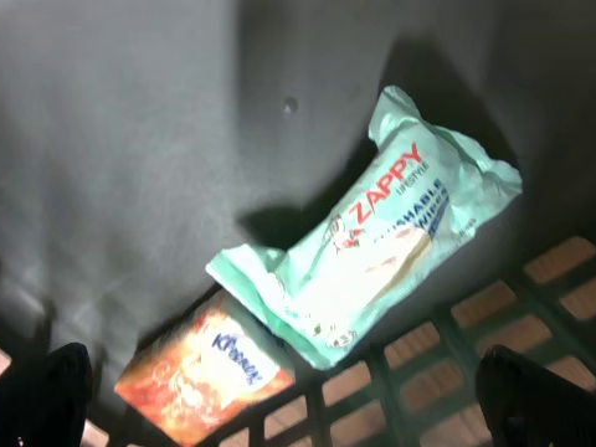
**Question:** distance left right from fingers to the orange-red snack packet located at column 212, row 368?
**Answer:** 3 centimetres to the left.

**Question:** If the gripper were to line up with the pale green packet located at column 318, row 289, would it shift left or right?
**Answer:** Right.

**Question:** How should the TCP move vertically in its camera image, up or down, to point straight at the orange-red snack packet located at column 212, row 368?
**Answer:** Down.

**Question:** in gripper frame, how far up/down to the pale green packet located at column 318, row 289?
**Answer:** 2 centimetres down.

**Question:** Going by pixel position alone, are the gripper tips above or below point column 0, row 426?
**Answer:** Above.

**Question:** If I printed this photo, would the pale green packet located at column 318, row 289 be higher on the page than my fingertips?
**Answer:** Yes.

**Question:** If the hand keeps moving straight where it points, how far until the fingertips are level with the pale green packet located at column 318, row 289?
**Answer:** 6 centimetres.

